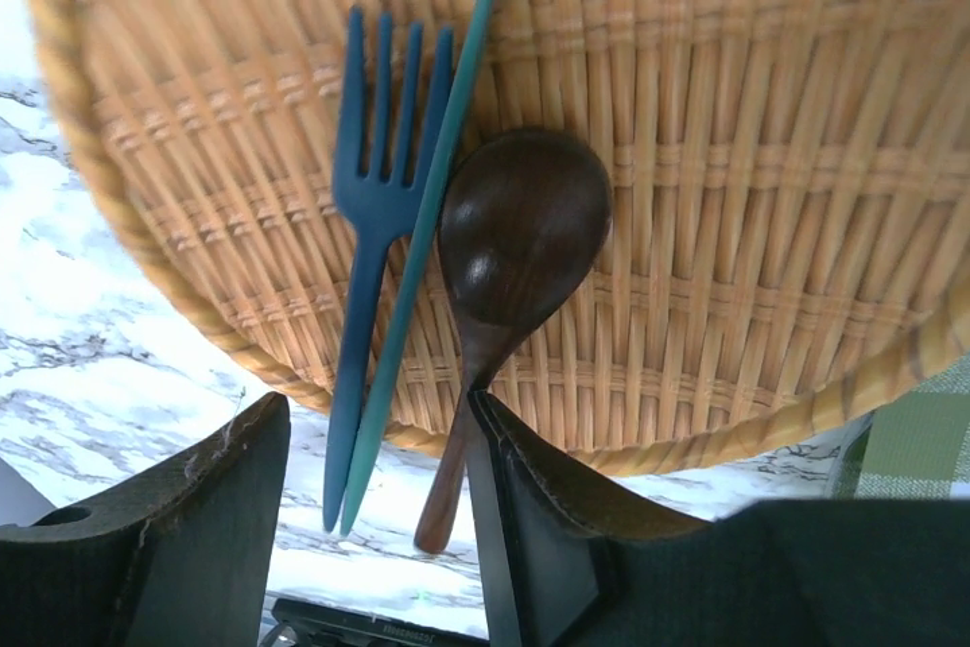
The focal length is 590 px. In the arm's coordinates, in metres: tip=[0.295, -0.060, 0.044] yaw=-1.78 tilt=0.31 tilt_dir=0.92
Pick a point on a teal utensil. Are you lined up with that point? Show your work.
Teal utensil: at (372, 423)
Going straight down, the gripper lands at: (380, 403)
Gap right in the image ≈ 0.000 m
Gap up in the image ≈ -0.001 m
Image right, in the arm's axes = (cos(yaw), sin(yaw)) = (cos(-1.78), sin(-1.78)) = (-0.208, -0.978)
Image up, in the arm's axes = (-sin(yaw), cos(yaw)) = (0.978, -0.208)
Move = gap right × image right + gap up × image up = 0.000 × (-0.208, -0.978) + (-0.001) × (0.978, -0.208) = (-0.001, 0.000) m
New position = tip + move = (0.295, -0.060) + (-0.001, 0.000) = (0.294, -0.060) m
Distance to move = √((-0.001)² + 0.000²) = 0.001 m
Lined up (within 0.02 m)? 0.001 < 0.02, so yes
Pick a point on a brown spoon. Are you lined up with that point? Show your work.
Brown spoon: at (523, 228)
Going straight down, the gripper lands at: (380, 403)
Gap right in the image ≈ 0.028 m
Gap up in the image ≈ 0.055 m
Image right, in the arm's axes = (cos(yaw), sin(yaw)) = (cos(-1.78), sin(-1.78)) = (-0.208, -0.978)
Image up, in the arm's axes = (-sin(yaw), cos(yaw)) = (0.978, -0.208)
Move = gap right × image right + gap up × image up = 0.028 × (-0.208, -0.978) + 0.055 × (0.978, -0.208) = (0.048, -0.039) m
New position = tip + move = (0.295, -0.060) + (0.048, -0.039) = (0.343, -0.099) m
Distance to move = √(0.048² + (-0.039)²) = 0.062 m
Lined up (within 0.02 m)? 0.062 ≥ 0.02, so no
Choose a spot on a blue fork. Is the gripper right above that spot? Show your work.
Blue fork: at (376, 194)
Going straight down, the gripper lands at: (380, 403)
Gap right in the image ≈ -0.002 m
Gap up in the image ≈ 0.054 m
Image right, in the arm's axes = (cos(yaw), sin(yaw)) = (cos(-1.78), sin(-1.78)) = (-0.208, -0.978)
Image up, in the arm's axes = (-sin(yaw), cos(yaw)) = (0.978, -0.208)
Move = gap right × image right + gap up × image up = -0.002 × (-0.208, -0.978) + 0.054 × (0.978, -0.208) = (0.053, -0.009) m
New position = tip + move = (0.295, -0.060) + (0.053, -0.009) = (0.348, -0.069) m
Distance to move = √(0.053² + (-0.009)²) = 0.054 m
Lined up (within 0.02 m)? 0.054 ≥ 0.02, so no
